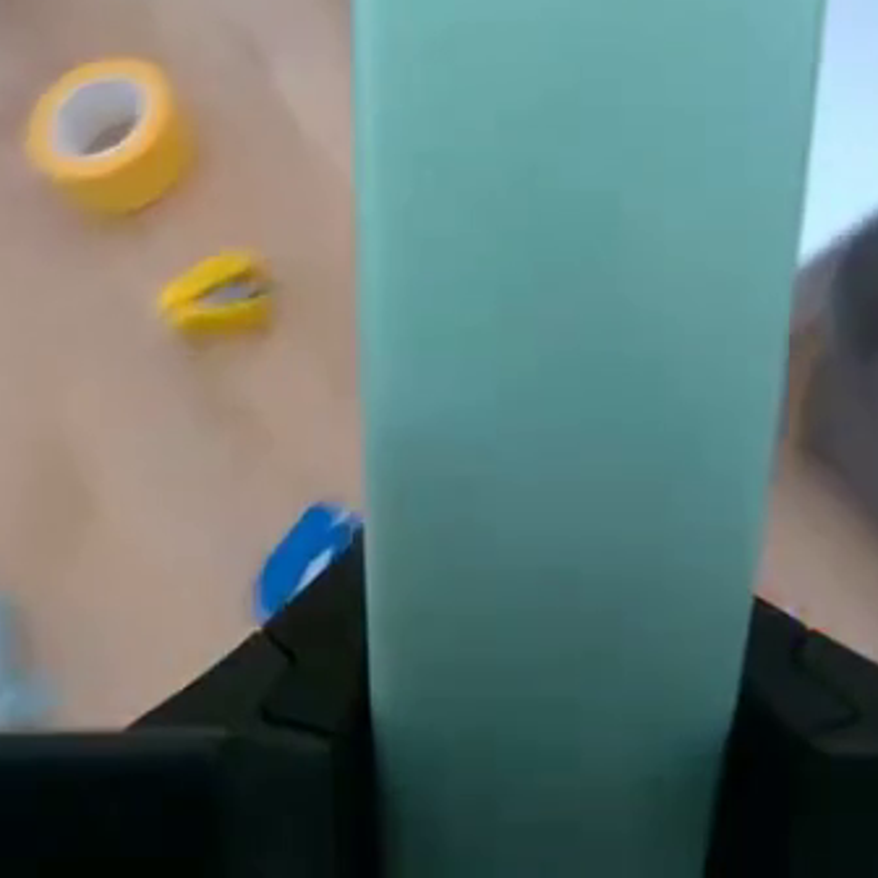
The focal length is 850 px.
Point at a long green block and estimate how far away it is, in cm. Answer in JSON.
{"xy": [584, 66], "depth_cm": 5.1}
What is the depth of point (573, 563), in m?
0.060
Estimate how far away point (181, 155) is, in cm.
34.4
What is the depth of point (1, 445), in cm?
31.7
